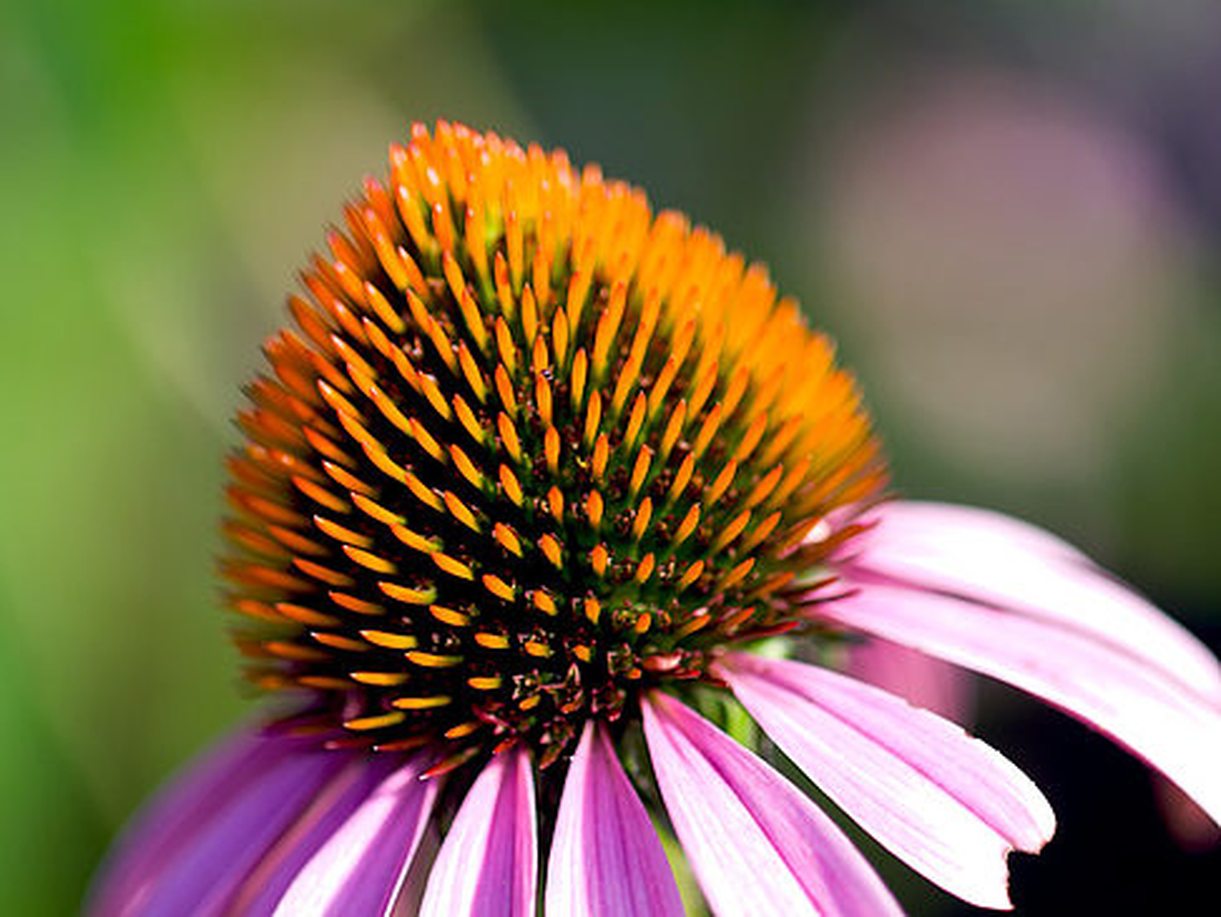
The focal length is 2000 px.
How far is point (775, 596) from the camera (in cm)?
10.8
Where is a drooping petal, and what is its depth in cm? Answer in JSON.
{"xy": [900, 772], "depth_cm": 9.4}
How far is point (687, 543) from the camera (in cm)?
10.6
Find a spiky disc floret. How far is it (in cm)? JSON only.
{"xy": [526, 455], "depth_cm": 10.6}
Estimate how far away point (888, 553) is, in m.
0.115
